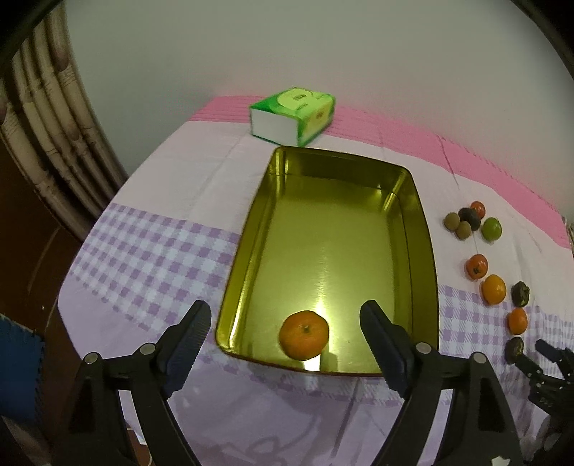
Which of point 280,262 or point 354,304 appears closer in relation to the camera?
point 354,304

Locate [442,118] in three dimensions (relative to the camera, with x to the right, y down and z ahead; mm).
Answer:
(360, -287, 350)

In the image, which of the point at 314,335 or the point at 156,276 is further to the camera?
the point at 156,276

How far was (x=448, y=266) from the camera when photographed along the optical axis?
221 mm

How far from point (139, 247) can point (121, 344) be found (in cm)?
12.2

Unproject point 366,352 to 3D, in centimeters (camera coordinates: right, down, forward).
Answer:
(7.5, 10.0, 17.6)

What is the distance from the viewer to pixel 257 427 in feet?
0.465

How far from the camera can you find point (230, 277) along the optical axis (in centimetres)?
16.6

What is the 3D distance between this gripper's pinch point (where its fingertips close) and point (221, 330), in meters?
0.059

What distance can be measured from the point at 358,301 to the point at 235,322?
0.387 feet

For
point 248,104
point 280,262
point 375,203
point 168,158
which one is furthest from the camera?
point 248,104

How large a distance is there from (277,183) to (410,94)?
0.382m

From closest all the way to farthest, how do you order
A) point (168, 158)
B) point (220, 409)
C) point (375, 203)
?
1. point (220, 409)
2. point (375, 203)
3. point (168, 158)

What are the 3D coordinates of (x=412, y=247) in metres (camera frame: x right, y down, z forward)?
(0.144, 0.005, 0.221)

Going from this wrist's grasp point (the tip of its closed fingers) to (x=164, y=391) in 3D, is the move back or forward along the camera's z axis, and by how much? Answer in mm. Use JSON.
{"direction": "back", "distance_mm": 75}

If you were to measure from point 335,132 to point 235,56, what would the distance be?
318 millimetres

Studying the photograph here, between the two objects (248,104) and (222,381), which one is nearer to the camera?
(222,381)

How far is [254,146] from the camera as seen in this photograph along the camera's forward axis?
1.099 feet

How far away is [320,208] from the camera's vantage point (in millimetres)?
262

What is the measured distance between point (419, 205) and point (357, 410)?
0.216m

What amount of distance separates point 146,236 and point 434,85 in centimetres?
59.8

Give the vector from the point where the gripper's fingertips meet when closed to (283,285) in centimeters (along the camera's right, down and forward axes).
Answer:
(-0.2, 0.6, 8.1)

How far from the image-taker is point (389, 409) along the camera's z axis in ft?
0.472

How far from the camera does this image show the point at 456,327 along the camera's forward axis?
0.587 feet

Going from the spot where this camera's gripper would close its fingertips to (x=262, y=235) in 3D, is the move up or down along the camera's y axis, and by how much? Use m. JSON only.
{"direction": "up", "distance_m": 0.043}

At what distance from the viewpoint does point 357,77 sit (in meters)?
0.359

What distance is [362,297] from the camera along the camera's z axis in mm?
204
